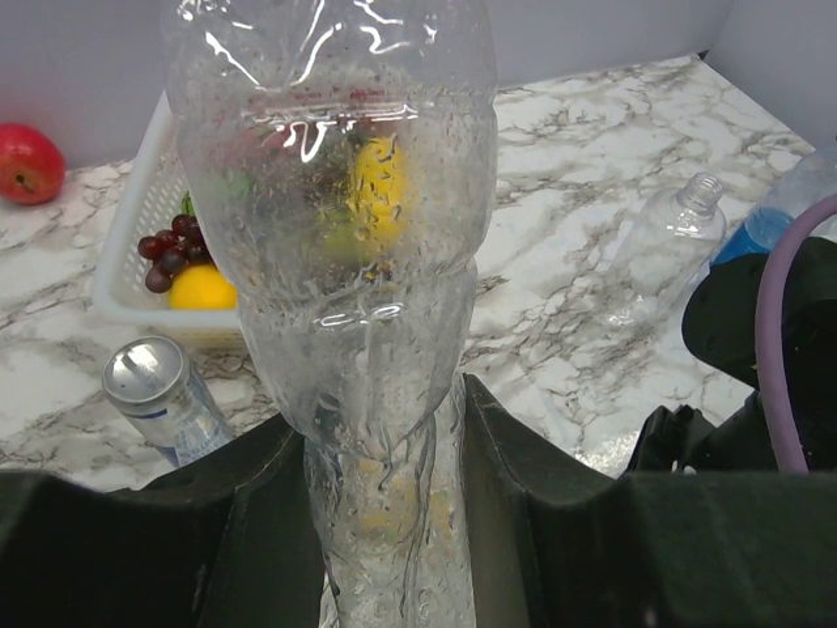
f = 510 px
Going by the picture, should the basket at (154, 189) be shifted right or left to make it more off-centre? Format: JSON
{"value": "left"}
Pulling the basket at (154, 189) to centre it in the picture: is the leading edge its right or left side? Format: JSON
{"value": "right"}
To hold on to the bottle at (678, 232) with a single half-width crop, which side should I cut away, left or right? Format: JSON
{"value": "left"}
